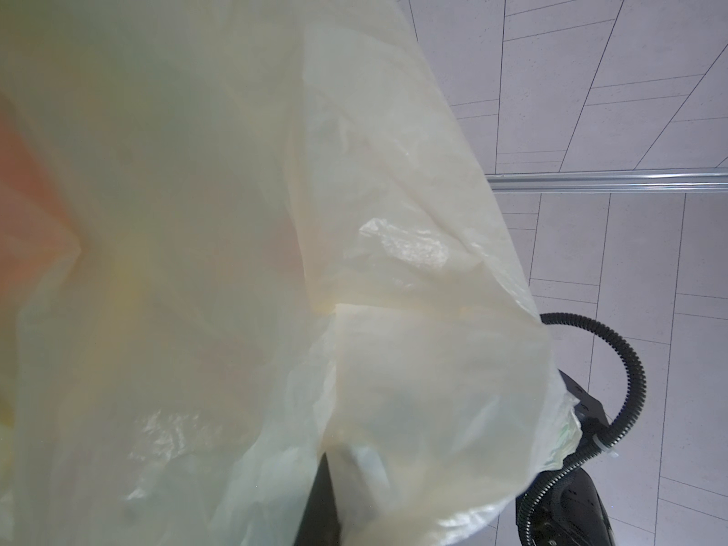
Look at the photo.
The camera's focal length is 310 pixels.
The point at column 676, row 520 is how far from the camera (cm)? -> 62.6cm
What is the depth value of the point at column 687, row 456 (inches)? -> 25.2in
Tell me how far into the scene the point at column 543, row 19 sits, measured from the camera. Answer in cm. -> 46.5cm
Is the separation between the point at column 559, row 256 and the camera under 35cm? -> no
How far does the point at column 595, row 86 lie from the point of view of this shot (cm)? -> 55.3cm
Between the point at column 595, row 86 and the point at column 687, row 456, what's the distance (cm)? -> 68.2cm
